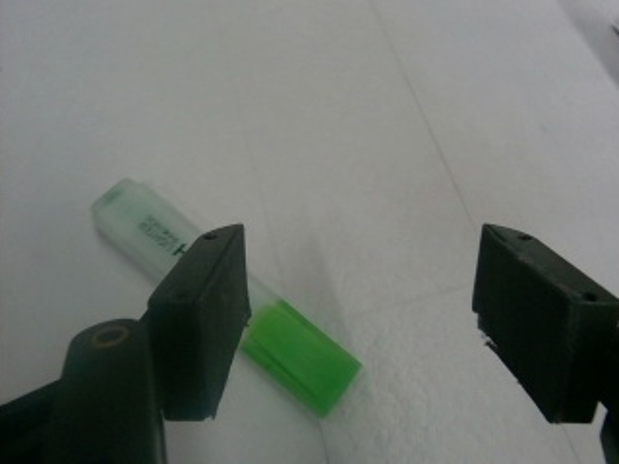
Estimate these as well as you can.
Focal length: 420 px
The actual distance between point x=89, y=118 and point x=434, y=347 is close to 18 centimetres.
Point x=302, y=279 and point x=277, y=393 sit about 5 centimetres from each other.
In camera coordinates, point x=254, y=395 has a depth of 16 centimetres.
